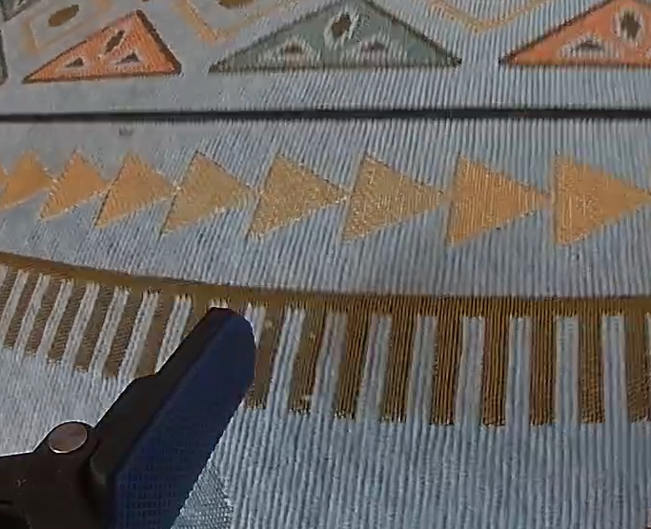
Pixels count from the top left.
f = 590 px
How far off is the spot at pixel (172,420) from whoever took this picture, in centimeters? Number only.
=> 8.9
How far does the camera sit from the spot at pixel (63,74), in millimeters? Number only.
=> 218
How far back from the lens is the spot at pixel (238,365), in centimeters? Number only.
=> 11.3
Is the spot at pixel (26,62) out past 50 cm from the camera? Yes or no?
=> no
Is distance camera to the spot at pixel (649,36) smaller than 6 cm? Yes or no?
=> no
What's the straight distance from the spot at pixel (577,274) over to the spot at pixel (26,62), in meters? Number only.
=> 0.242
